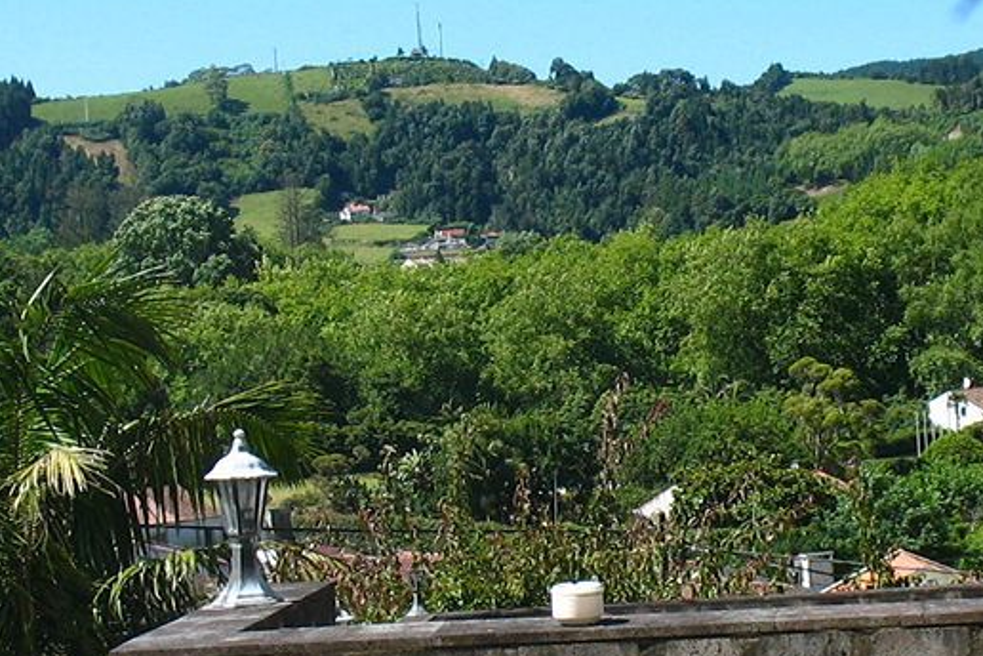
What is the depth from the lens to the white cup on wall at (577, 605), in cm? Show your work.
Edges: (549, 602), (605, 602)
Real span across the line of sight: about 12.7 cm
Span in the image = 605 - 549 = 56 px
Focal length: about 2070 px
Distance from the camera = focal length * real span / span in the image = 2070 * 12.7 / 56 = 469.4 cm
